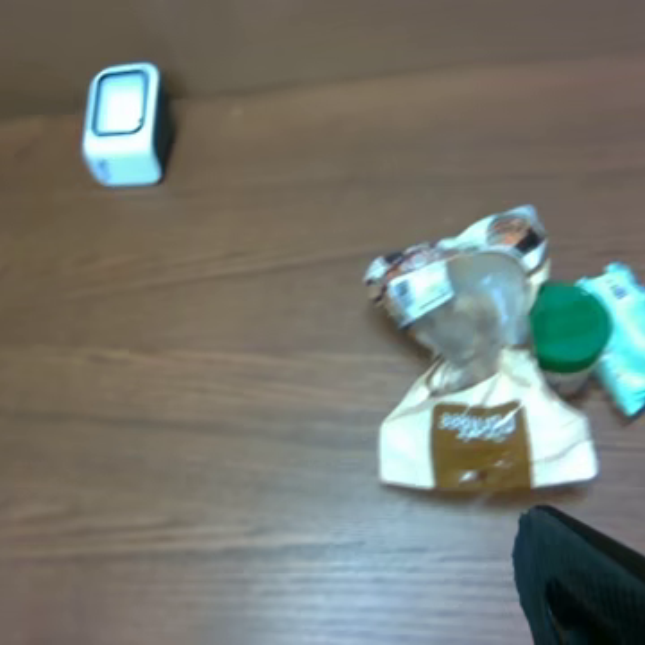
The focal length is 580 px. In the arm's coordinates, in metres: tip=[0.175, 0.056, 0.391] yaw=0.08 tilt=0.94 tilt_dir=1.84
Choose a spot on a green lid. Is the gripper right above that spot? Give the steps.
Green lid: at (568, 314)
Going straight down, the gripper lands at: (371, 609)
Error right in the image: about 0.165 m
Error up in the image: about 0.191 m
Image right, in the arm's axes = (cos(yaw), sin(yaw)) = (cos(0.08), sin(0.08)) = (0.997, 0.080)
Image up, in the arm's axes = (-sin(yaw), cos(yaw)) = (-0.080, 0.997)
Move = error right * image right + error up * image up = 0.165 * (0.997, 0.080) + 0.191 * (-0.080, 0.997) = (0.149, 0.204) m
Goal = tip + move = (0.175, 0.056) + (0.149, 0.204) = (0.324, 0.260) m
Length of the move = sqrt(0.149^2 + 0.204^2) = 0.253 m
Lined up (within 0.02 m)? 0.253 >= 0.02, so no
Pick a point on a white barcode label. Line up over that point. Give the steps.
White barcode label: at (420, 289)
Going straight down, the gripper lands at: (371, 609)
Error right in the image: about 0.064 m
Error up in the image: about 0.230 m
Image right, in the arm's axes = (cos(yaw), sin(yaw)) = (cos(0.08), sin(0.08)) = (0.997, 0.080)
Image up, in the arm's axes = (-sin(yaw), cos(yaw)) = (-0.080, 0.997)
Move = error right * image right + error up * image up = 0.064 * (0.997, 0.080) + 0.230 * (-0.080, 0.997) = (0.045, 0.234) m
Goal = tip + move = (0.175, 0.056) + (0.045, 0.234) = (0.220, 0.290) m
Length of the move = sqrt(0.045^2 + 0.234^2) = 0.238 m
Already lined up (within 0.02 m)? 0.238 >= 0.02, so no
